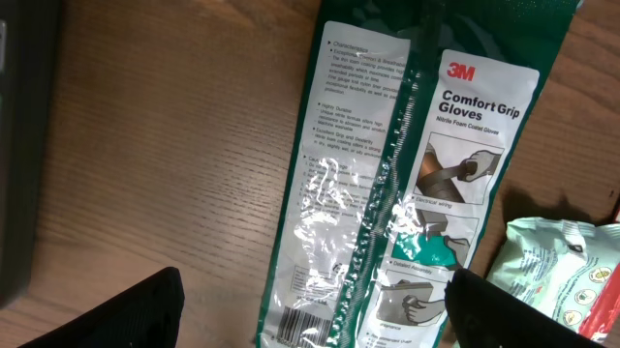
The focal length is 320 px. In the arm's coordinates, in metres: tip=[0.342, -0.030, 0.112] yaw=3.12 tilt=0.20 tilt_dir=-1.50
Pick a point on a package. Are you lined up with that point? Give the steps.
Package: at (429, 68)
Spot straight below the gripper: (314, 184)
Offset right in the image ≈ 0.064 m
Offset up in the image ≈ 0.071 m
Image right, in the arm's axes = (cos(yaw), sin(yaw)) = (cos(3.12), sin(3.12)) = (-1.000, 0.022)
Image up, in the arm's axes = (-sin(yaw), cos(yaw)) = (-0.022, -1.000)
Move = offset right × image right + offset up × image up = 0.064 × (-1.000, 0.022) + 0.071 × (-0.022, -1.000) = (-0.066, -0.070) m
Goal = tip + move = (0.342, -0.030) + (-0.066, -0.070) = (0.276, -0.100) m
Distance to move = √((-0.066)² + (-0.070)²) = 0.096 m
Lined up (within 0.02 m)? 0.096 ≥ 0.02, so no
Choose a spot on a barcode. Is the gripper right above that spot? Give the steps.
Barcode: at (304, 329)
Spot straight below the gripper: (314, 184)
Offset right in the image ≈ -0.006 m
Offset up in the image ≈ -0.110 m
Image right, in the arm's axes = (cos(yaw), sin(yaw)) = (cos(3.12), sin(3.12)) = (-1.000, 0.022)
Image up, in the arm's axes = (-sin(yaw), cos(yaw)) = (-0.022, -1.000)
Move = offset right × image right + offset up × image up = -0.006 × (-1.000, 0.022) + (-0.110) × (-0.022, -1.000) = (0.008, 0.110) m
Goal = tip + move = (0.342, -0.030) + (0.008, 0.110) = (0.350, 0.080) m
Distance to move = √(0.008² + 0.110²) = 0.110 m
Lined up (within 0.02 m)? 0.110 ≥ 0.02, so no
